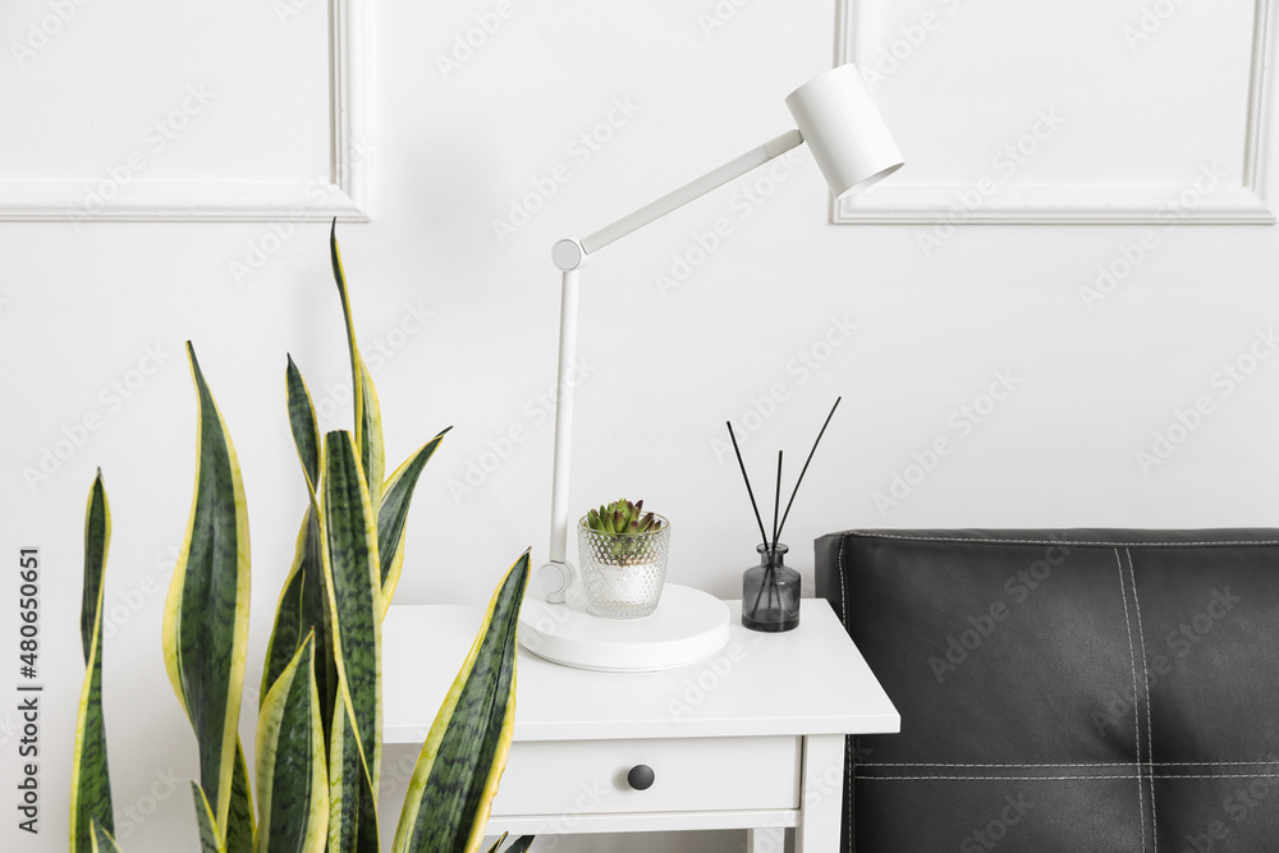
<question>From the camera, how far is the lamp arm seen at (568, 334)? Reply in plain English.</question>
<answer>Close to 1.27 metres.</answer>
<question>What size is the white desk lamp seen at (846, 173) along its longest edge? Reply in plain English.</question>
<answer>That's around 0.52 metres.</answer>
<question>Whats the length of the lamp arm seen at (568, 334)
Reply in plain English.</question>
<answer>Around 0.42 metres long.</answer>
